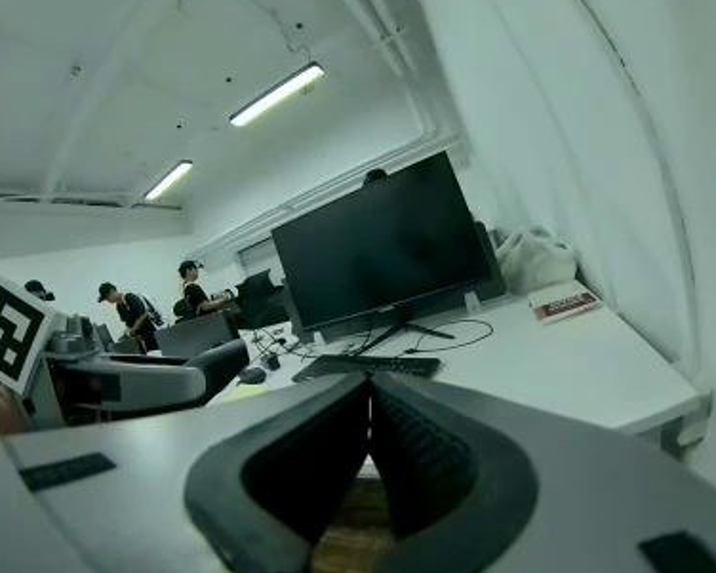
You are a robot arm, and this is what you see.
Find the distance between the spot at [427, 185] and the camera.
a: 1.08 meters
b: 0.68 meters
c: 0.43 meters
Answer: b
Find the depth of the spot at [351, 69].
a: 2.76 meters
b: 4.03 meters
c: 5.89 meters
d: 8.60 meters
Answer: a
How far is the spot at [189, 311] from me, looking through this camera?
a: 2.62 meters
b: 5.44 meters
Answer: a
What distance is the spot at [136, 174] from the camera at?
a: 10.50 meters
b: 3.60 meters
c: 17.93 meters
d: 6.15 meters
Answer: b
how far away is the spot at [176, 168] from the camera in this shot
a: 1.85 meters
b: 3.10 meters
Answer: b
